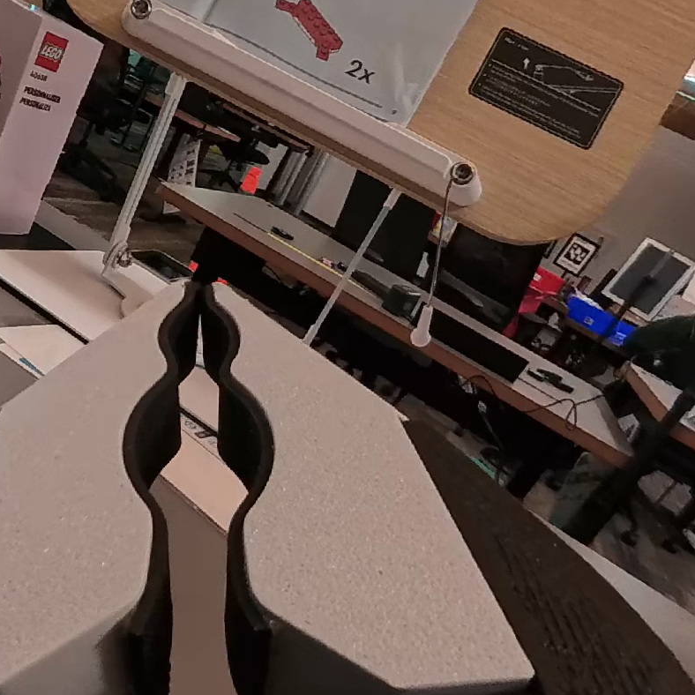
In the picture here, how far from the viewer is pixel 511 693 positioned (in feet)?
0.224

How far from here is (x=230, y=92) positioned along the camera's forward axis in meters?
0.383

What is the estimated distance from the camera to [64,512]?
77mm

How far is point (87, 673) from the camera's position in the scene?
64 millimetres

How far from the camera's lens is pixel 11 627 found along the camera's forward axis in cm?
6.3

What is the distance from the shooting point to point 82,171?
4311mm
